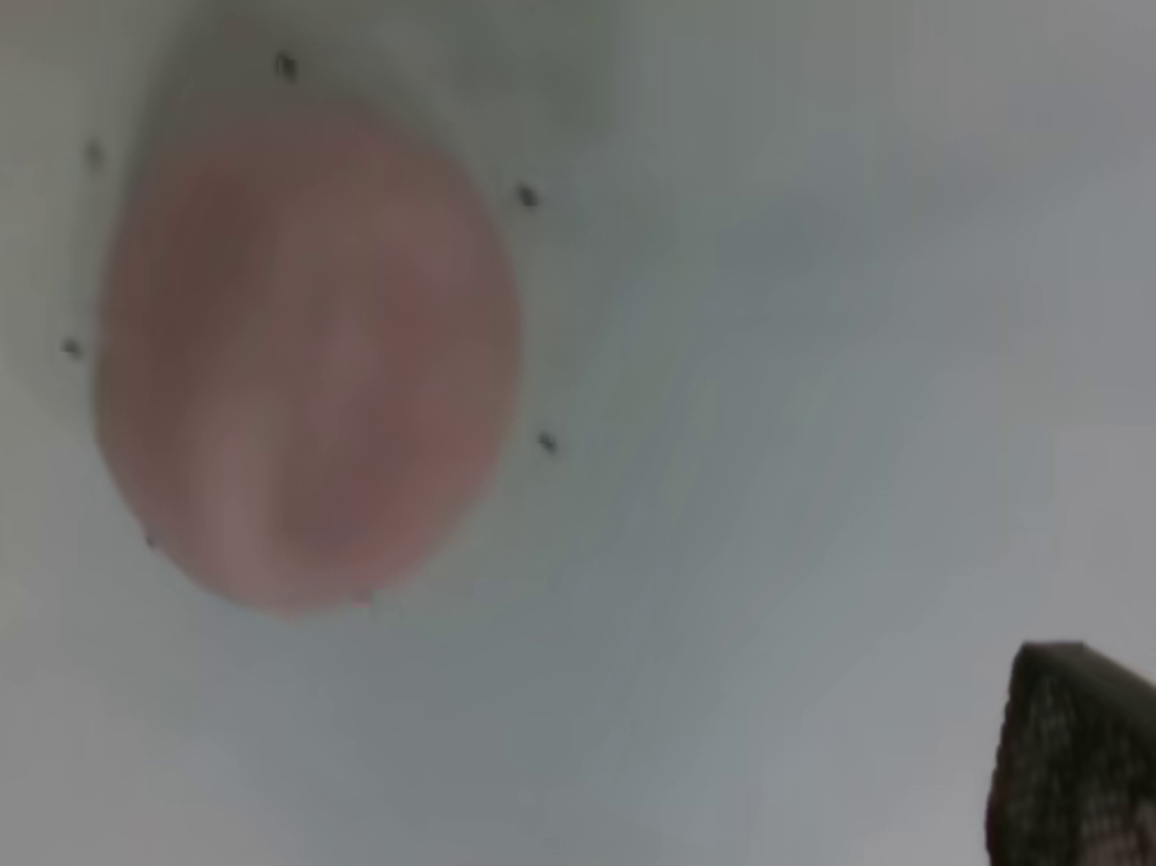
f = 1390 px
Width of the peach near (x=307, y=350) please. A rough figure will do.

7 cm

